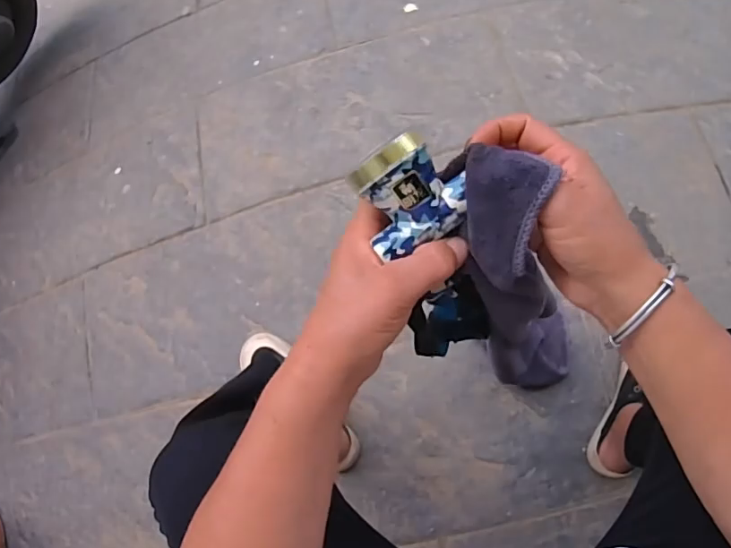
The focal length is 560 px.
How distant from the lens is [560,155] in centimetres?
29.0

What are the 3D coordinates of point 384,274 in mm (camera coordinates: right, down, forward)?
(10, 1, 293)

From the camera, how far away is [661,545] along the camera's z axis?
349 millimetres

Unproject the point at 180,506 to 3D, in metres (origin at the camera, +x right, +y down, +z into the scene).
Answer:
(-0.148, 0.178, 0.389)

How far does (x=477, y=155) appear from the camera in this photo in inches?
11.24

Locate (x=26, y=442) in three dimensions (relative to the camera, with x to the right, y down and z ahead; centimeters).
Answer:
(-70.0, 31.8, 94.2)

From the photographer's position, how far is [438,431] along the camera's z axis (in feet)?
2.580

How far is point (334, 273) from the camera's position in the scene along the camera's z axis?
0.316 metres

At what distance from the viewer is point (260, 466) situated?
0.974 feet

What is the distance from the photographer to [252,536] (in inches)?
11.64

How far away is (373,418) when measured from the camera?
2.654ft

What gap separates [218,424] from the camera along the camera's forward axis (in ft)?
1.412
